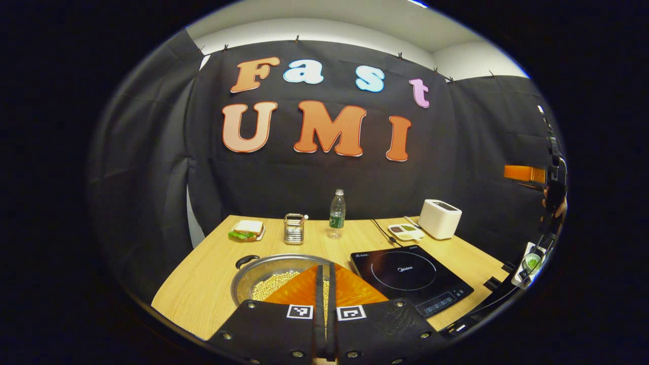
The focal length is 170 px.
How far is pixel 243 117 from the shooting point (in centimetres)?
74.3

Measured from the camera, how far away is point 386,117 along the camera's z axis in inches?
32.53

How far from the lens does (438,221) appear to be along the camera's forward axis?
584 mm

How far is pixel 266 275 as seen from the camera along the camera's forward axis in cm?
34.4

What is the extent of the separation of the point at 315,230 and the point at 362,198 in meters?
0.386

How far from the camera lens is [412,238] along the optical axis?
23.54 inches

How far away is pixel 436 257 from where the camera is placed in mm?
457

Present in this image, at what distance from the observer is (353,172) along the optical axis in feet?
2.968

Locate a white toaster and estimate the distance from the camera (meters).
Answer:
[440, 218], 0.570 meters

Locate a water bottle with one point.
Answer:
(336, 214)

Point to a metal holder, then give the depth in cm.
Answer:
(293,229), 60.1 cm

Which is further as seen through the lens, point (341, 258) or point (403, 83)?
point (403, 83)

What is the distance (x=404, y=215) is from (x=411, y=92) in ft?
3.176

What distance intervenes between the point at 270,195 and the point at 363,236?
569 mm

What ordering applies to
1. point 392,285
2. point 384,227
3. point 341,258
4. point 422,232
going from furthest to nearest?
point 384,227 > point 422,232 > point 341,258 > point 392,285

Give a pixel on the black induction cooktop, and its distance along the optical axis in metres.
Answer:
(408, 277), 0.335 metres

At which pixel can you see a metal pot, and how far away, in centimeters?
[247, 279], 29.2 centimeters

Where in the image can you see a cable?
(379, 229)

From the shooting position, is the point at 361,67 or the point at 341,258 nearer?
the point at 341,258

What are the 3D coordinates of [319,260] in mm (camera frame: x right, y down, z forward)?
(-13, 232, 392)

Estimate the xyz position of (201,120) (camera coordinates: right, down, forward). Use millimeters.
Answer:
(-737, -436, 695)

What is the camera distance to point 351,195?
942 mm

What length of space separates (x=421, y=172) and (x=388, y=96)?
599 mm
